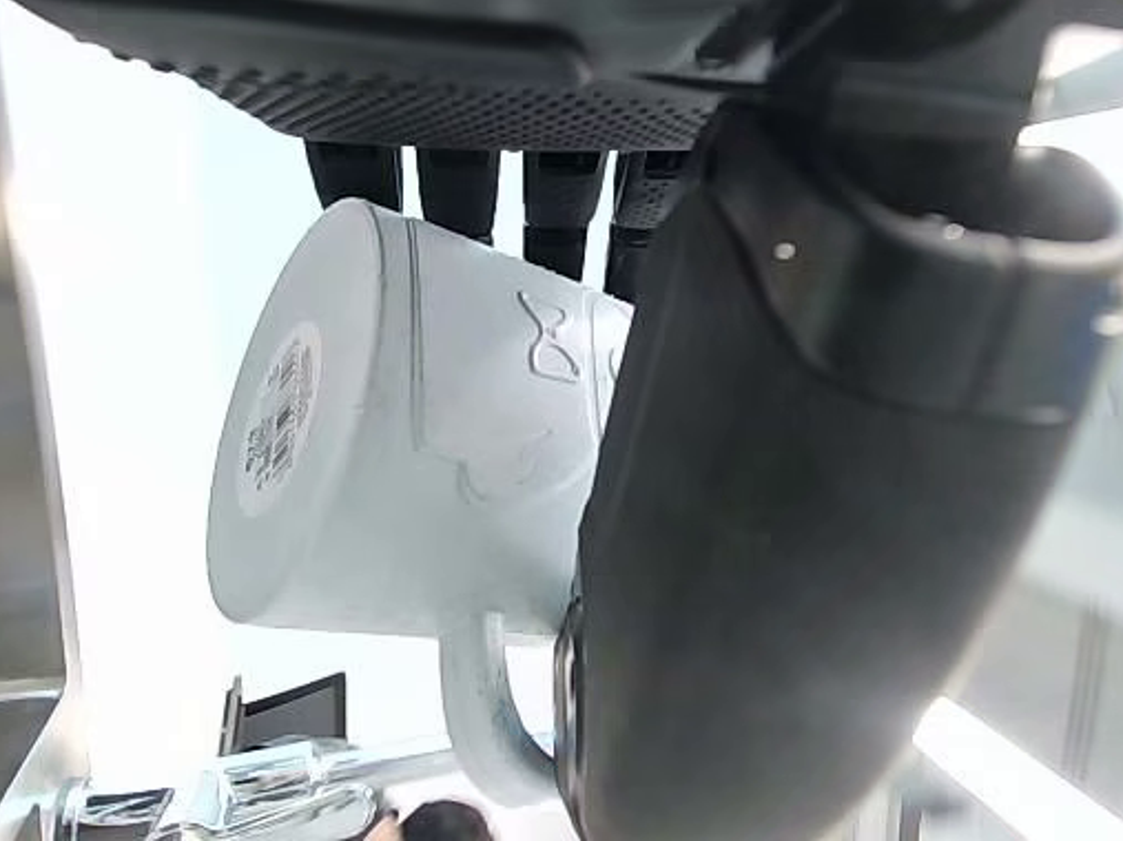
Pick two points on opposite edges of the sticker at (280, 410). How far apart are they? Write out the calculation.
Physical size ≈ 2.9 cm
Edge pixels: (257, 514), (301, 325)
Size in the image = √((301 - 257)² + (514 - 325)²) = 194 px
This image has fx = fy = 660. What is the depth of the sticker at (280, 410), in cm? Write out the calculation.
Depth = focal length · physical size / size in the image = 660 · 2.9 / 194 = 9.9 cm
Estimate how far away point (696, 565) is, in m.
0.06
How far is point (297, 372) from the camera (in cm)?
9.9
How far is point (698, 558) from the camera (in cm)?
5.6
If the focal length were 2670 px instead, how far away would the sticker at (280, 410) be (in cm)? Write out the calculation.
Depth = focal length · physical size / size in the image = 2670 · 2.9 / 194 = 39.9 cm
